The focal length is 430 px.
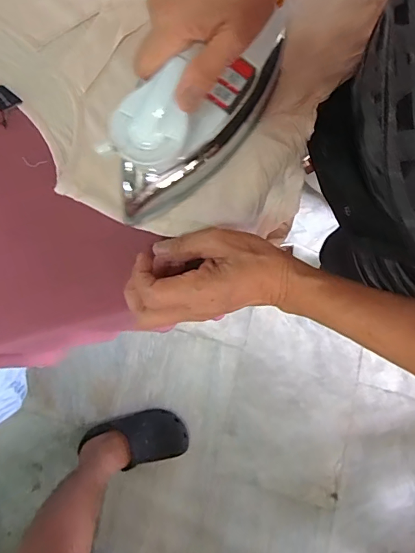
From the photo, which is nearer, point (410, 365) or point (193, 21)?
point (193, 21)

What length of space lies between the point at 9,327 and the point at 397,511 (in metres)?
1.11

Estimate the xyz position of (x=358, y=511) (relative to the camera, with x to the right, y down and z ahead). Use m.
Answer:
(0.360, 0.529, 1.159)

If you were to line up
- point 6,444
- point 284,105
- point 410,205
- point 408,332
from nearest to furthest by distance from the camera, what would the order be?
point 410,205 < point 408,332 < point 284,105 < point 6,444

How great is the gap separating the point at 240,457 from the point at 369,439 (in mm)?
322

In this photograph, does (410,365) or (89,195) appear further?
(89,195)

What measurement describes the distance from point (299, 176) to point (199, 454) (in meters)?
0.92

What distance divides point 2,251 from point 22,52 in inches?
7.47

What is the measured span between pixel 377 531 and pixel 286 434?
0.28m

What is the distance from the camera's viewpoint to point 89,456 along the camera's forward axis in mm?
1089

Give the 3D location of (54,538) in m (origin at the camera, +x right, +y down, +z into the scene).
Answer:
(-0.259, 0.425, 0.858)

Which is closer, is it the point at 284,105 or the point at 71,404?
the point at 284,105

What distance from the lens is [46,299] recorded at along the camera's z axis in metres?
0.39

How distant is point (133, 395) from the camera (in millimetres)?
1228

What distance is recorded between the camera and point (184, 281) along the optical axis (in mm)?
333

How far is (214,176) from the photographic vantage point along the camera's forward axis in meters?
0.38

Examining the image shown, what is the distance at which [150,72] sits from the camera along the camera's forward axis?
266 millimetres

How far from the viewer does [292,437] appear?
1.17m

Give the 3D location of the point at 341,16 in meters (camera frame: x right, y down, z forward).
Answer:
(0.129, -0.250, 0.365)

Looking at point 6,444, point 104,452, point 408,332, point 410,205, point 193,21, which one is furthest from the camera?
point 6,444

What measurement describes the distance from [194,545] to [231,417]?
28.2cm

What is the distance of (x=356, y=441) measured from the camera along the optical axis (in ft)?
3.86

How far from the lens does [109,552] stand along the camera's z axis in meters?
1.22
